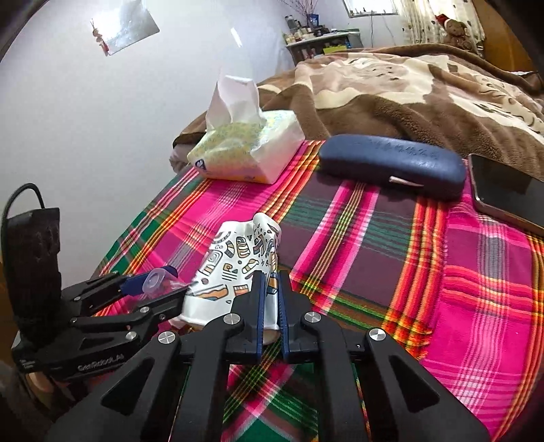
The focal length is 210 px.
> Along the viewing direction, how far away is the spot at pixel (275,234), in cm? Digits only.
13.9
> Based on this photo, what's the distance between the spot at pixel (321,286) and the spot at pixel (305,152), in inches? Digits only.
6.9
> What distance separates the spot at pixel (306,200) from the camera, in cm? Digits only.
19.4
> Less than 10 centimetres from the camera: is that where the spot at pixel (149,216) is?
No.
